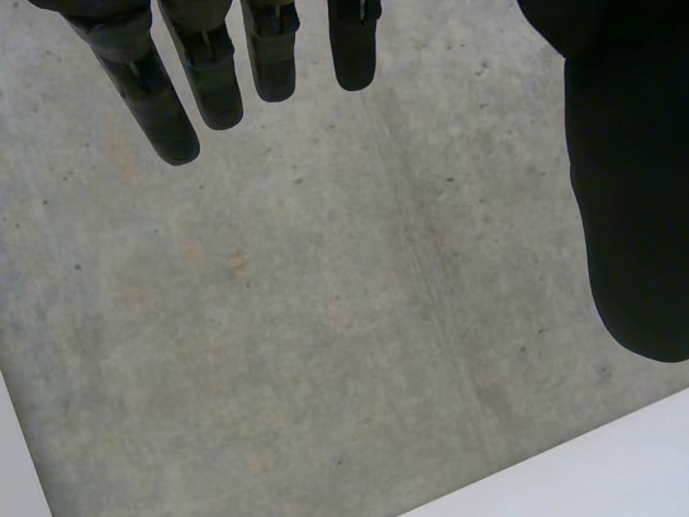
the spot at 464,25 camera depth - 74.0 cm.
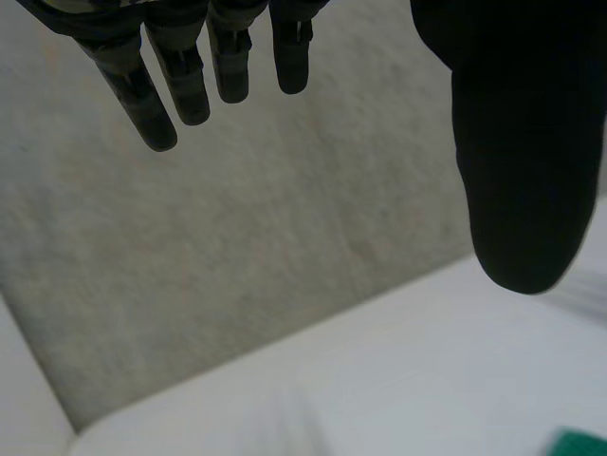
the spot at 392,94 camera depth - 70.0 cm.
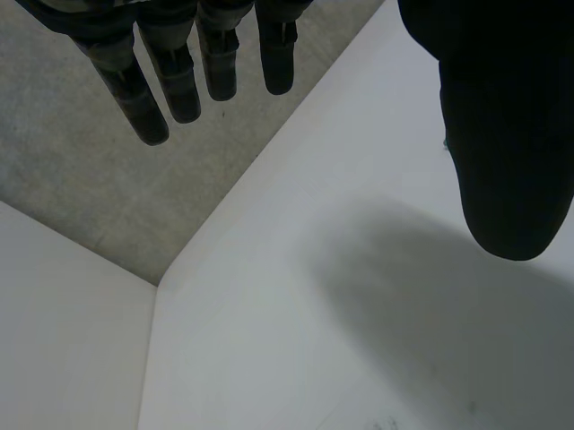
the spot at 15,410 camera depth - 33.5 cm.
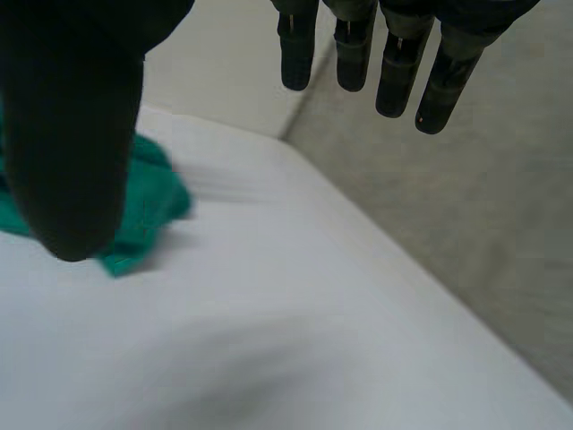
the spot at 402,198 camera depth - 72.9 cm.
